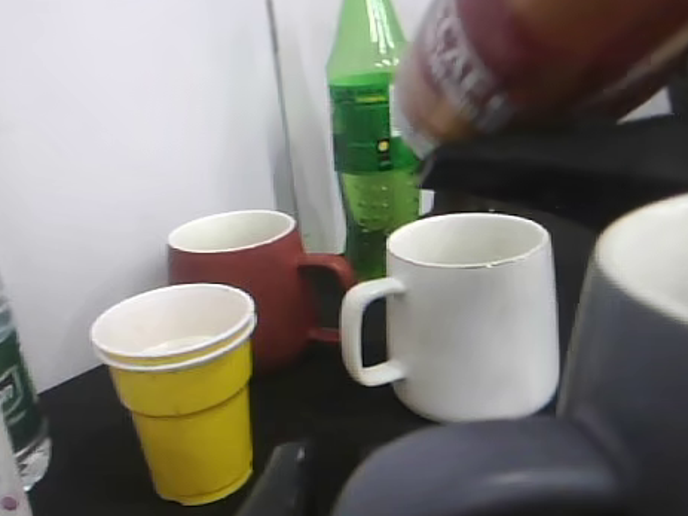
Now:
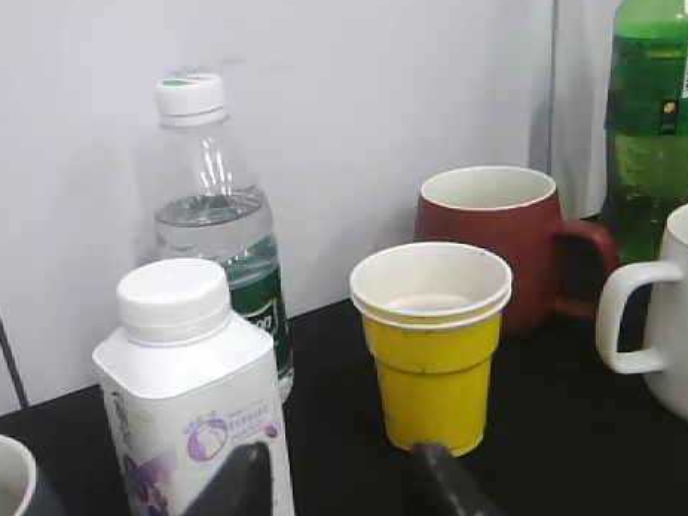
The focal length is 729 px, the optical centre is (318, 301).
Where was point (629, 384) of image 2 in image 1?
[381, 396]
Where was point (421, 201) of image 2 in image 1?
[169, 250]
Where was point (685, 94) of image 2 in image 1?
[394, 133]
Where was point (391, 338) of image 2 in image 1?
[140, 384]
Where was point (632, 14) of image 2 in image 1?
[340, 65]
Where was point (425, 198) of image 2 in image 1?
[173, 247]
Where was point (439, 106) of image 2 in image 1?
[178, 159]
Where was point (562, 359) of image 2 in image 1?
[321, 383]
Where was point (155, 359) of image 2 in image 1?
out of view
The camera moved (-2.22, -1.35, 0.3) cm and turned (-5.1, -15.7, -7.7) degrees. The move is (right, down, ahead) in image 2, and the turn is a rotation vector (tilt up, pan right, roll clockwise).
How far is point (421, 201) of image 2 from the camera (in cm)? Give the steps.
Same point in image 1: (169, 250)
Lens distortion: small
Without the rotation = (169, 250) rotated by (5.1, 15.7, 7.7) degrees = (382, 179)
Shift in x = 382 - 421 = -39 px
Pixels from centre = 382 - 318 = 64 px
Depth = (focal length * move right - pixels from centre * move ahead) / shift = (729 * (-2.22) - 64 * 0.3) / (-39) = (-1618.38 - 19.2) / (-39) = -1637.58 / (-39) = 42.0 cm
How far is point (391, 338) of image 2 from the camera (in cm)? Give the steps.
Same point in image 1: (140, 384)
Lens distortion: small
Without the rotation = (140, 384) rotated by (5.1, 15.7, 7.7) degrees = (338, 307)
Shift in x = 338 - 391 = -53 px
Pixels from centre = 338 - 318 = 20 px
Depth = (focal length * move right - pixels from centre * move ahead) / shift = (729 * (-2.22) - 20 * 0.3) / (-53) = (-1618.38 - 6) / (-53) = -1624.38 / (-53) = 30.6 cm
